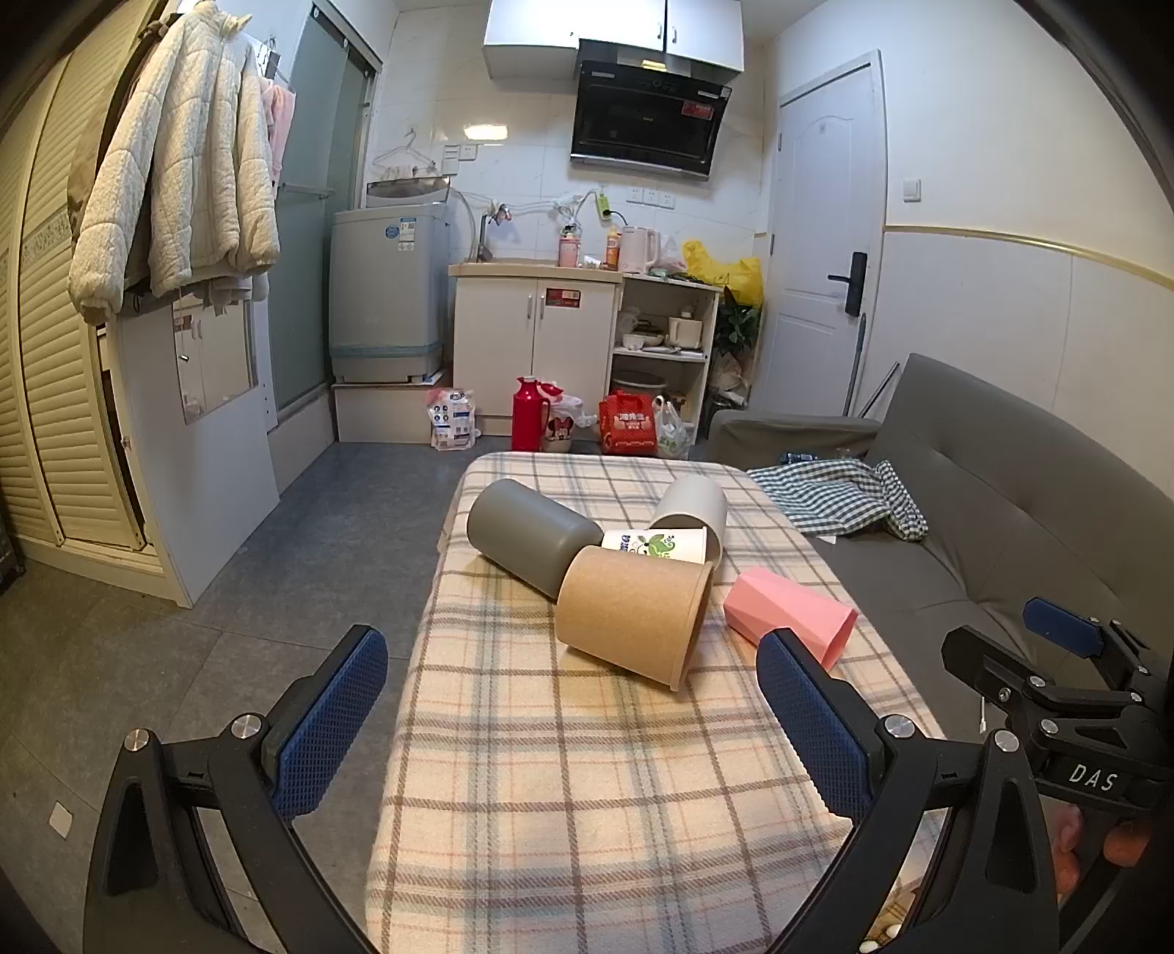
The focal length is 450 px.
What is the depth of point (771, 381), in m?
2.007
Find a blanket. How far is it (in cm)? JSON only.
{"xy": [841, 494], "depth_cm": 95.3}
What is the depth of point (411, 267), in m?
1.603
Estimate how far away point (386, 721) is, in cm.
74.8
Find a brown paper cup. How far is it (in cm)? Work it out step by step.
Location: (629, 610)
Endpoints: (612, 663), (647, 556)
Size in pixels = √((647 − 612)² + (663 − 556)²) = 113 px
Actual size ≈ 7.2 cm
Distance = focal length × actual size / size in pixels = 450 × 7.2 / 113 = 28.7 cm
